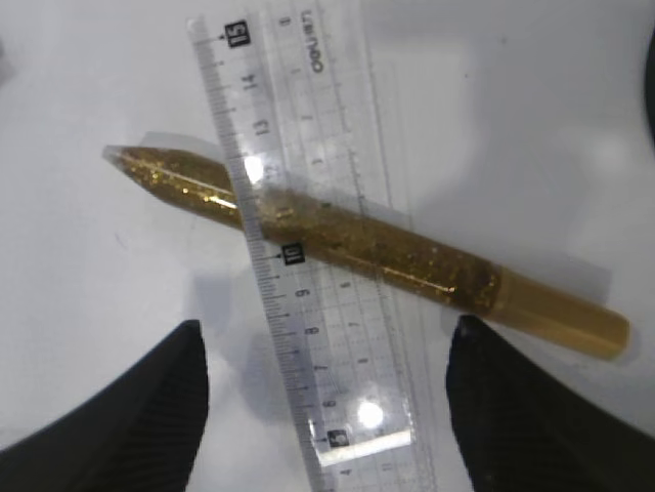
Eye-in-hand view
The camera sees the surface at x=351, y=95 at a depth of 127 mm.
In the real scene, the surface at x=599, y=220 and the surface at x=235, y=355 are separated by 99 mm, point to point.
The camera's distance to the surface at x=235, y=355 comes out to 135 mm.
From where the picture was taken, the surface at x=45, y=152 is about 132 mm away.
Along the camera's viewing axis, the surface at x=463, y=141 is 126 mm out.
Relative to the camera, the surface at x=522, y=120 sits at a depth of 125 mm.
